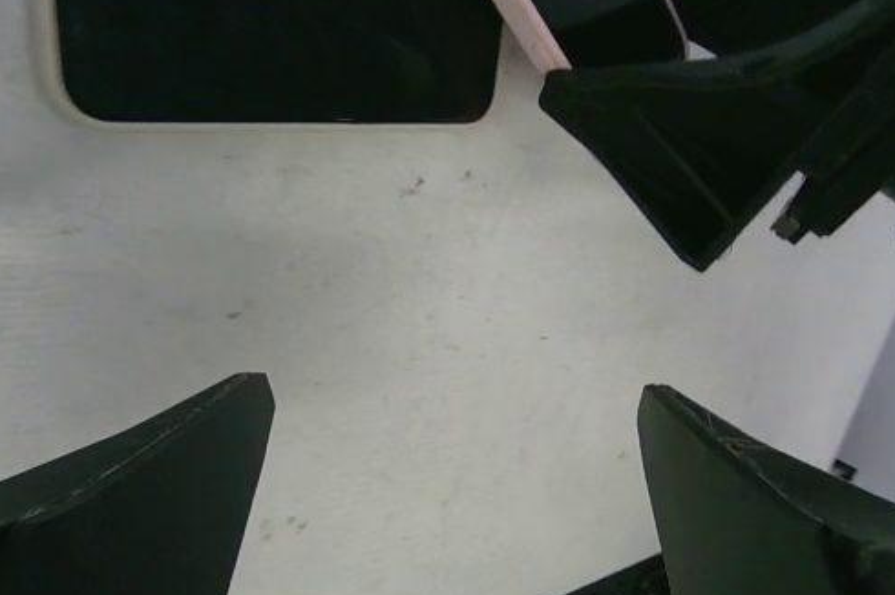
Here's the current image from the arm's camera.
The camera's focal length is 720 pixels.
Which direction and how far sideways to align the fingertips with the soft pink silicone phone case located at (528, 22), in m? Answer: right 0.020m
What's the z-distance of the soft pink silicone phone case located at (528, 22) from the camera, in m? Answer: 0.231m
